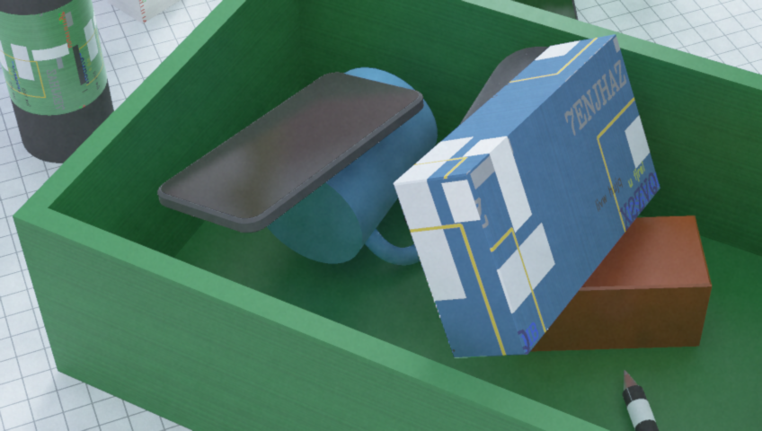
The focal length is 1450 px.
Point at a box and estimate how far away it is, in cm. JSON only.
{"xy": [529, 197], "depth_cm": 64.8}
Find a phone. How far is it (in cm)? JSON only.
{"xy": [289, 152], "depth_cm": 74.1}
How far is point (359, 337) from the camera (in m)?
0.637
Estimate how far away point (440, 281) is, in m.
0.636
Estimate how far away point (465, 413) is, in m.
0.621
